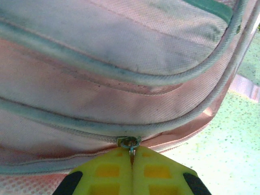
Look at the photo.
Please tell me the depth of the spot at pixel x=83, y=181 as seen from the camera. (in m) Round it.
0.06 metres.
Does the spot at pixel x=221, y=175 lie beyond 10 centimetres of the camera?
Yes.
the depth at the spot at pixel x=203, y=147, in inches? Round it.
9 inches.
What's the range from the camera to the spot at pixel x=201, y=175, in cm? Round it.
23 centimetres.
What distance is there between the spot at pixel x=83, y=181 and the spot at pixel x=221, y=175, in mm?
259 millimetres.
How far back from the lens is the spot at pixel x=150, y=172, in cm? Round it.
7 centimetres.
